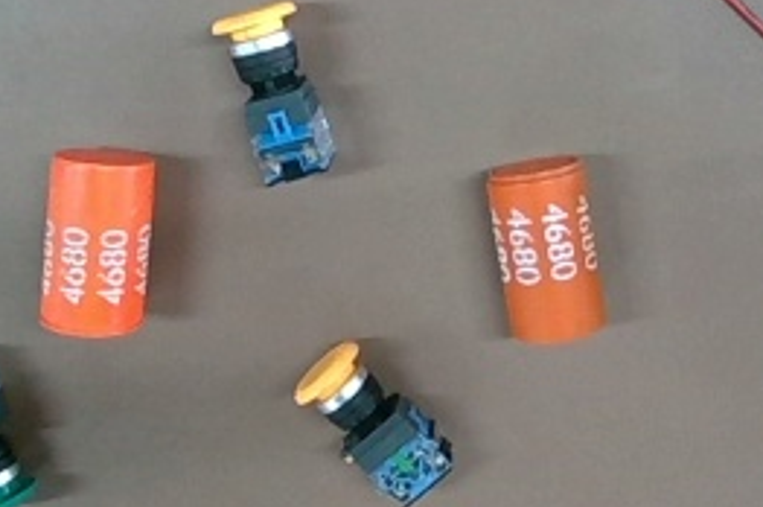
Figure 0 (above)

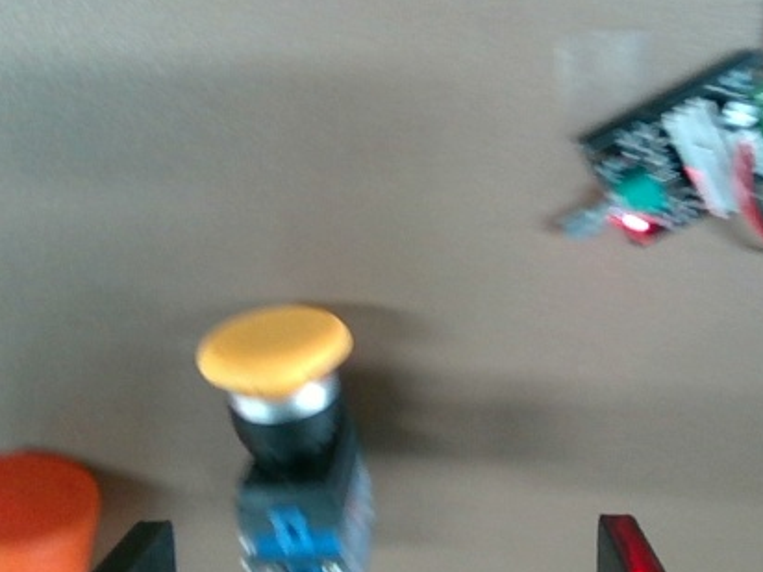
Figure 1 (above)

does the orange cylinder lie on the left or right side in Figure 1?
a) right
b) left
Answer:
b
